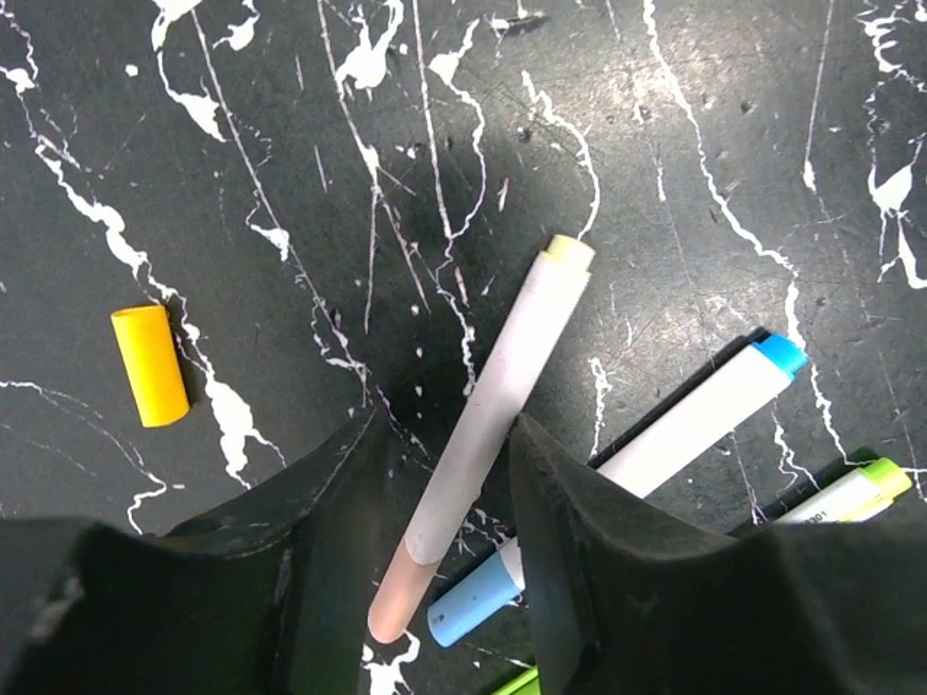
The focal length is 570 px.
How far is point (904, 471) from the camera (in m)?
0.148
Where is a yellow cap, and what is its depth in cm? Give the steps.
Pixel: (142, 332)
Edge pixels: (137, 307), (166, 425)
Size in pixels = sqrt((166 - 137)^2 + (425 - 307)^2) = 122 px
Physical size ≈ 3.1 cm
Depth = focal length * physical size / size in pixels = 570 * 3.1 / 122 = 14.5 cm
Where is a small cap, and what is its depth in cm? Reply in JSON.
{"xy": [779, 351], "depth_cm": 13.3}
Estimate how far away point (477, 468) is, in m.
0.148
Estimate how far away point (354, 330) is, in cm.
14.7
